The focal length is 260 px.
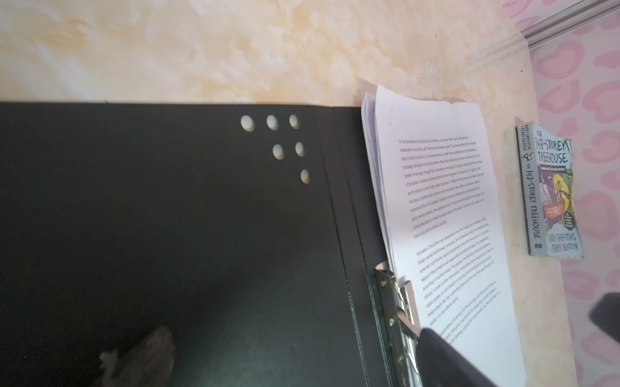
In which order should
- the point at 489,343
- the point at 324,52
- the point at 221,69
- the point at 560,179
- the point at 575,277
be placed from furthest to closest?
the point at 575,277, the point at 560,179, the point at 489,343, the point at 324,52, the point at 221,69

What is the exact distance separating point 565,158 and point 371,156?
0.507m

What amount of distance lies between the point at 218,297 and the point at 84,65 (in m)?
0.099

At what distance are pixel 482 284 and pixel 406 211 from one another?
0.148 meters

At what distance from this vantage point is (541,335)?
1.323 feet

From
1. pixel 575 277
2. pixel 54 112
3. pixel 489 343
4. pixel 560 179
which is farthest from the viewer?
pixel 575 277

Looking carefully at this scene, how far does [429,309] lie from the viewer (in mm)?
212

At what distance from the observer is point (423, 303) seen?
20.7 centimetres

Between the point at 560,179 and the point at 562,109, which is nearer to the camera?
the point at 560,179

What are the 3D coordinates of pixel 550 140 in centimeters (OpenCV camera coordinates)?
(40.1, -8.2, 46.7)

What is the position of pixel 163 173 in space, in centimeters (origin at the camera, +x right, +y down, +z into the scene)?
(-6.0, -0.8, 10.0)

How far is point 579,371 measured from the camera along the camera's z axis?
554mm

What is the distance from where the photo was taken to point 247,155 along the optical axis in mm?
126

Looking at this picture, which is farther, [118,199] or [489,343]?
[489,343]

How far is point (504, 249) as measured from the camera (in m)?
0.331

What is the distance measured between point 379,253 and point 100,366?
157 millimetres

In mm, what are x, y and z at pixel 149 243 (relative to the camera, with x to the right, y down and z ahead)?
(-62, 18, 94)

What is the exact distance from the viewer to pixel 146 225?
0.309 feet

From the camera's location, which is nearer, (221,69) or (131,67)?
(131,67)

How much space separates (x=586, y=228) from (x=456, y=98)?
48.7 centimetres

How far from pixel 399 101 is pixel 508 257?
10.56 inches

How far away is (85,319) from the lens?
8.0cm

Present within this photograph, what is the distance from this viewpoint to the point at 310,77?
0.162m
